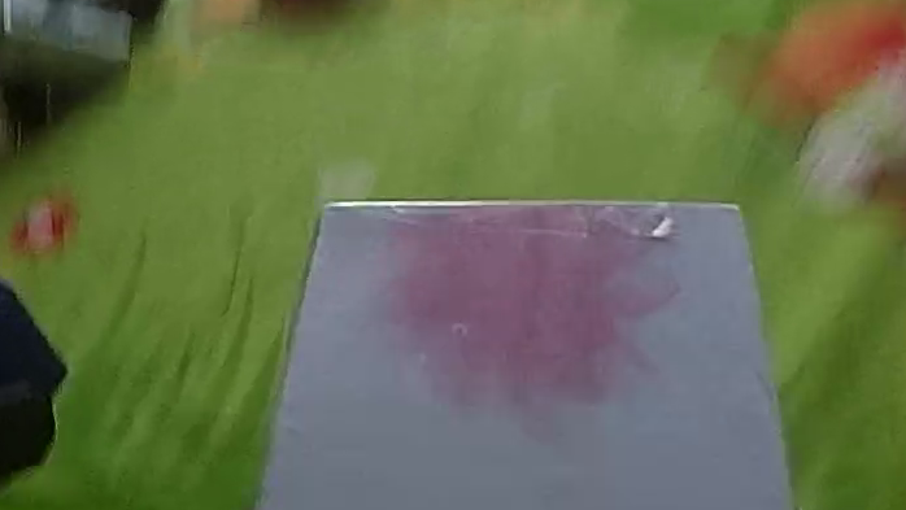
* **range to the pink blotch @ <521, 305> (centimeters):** 10.6
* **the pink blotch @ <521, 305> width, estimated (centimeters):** 3.4
